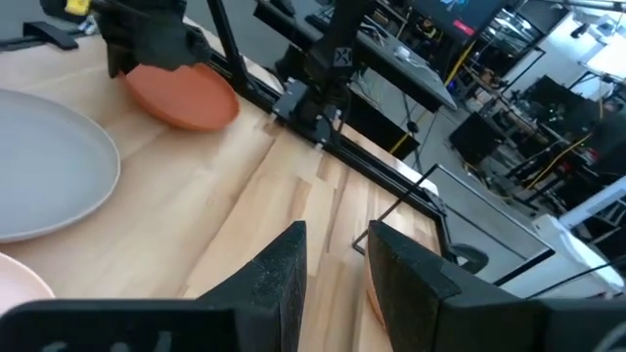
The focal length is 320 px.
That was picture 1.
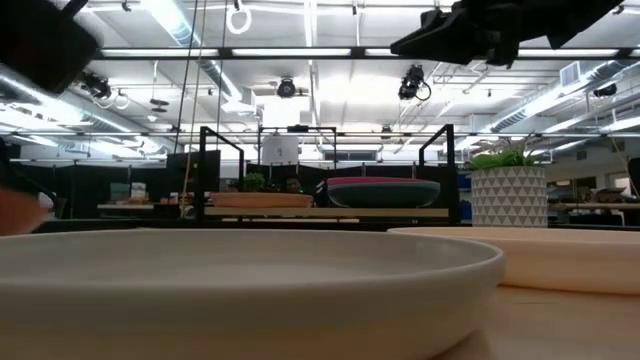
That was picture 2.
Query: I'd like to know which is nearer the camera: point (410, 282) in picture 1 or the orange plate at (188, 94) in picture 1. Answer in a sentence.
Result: Point (410, 282) in picture 1 is in front.
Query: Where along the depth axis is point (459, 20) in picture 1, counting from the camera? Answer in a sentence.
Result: That's 36.6 inches.
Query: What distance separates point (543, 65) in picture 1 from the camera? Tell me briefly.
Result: Somewhere near 166.3 inches.
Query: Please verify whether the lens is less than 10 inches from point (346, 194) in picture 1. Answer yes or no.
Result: no
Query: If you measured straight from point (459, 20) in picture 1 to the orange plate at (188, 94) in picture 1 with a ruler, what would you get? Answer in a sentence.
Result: The distance is about 32.7 inches.
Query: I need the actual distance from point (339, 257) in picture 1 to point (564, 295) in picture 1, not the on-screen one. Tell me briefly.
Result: About 101.3 inches.
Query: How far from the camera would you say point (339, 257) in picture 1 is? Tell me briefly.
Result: About 17.9 inches.
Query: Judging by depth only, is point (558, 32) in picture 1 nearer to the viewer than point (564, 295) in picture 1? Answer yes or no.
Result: no
